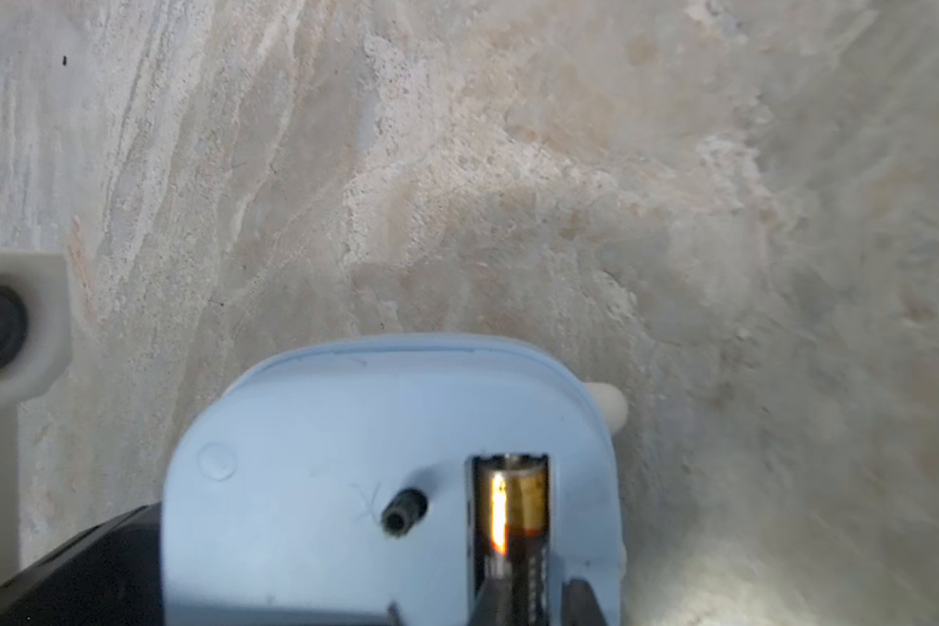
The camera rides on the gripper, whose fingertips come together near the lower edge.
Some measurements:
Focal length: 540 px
How far ahead of your fingertips is the battery at x=527, y=572, counting only the way the gripper faces? Report lengths in centimeters. The fingertips would draw even with the battery at x=527, y=572 after a forward move of 1.2 centimetres.
Which way, and how far, should the hand shift sideways to be centered on the battery at x=527, y=572? Report lengths in centimeters. The side-to-side move that centers the gripper on the battery at x=527, y=572 is 0.4 centimetres left.
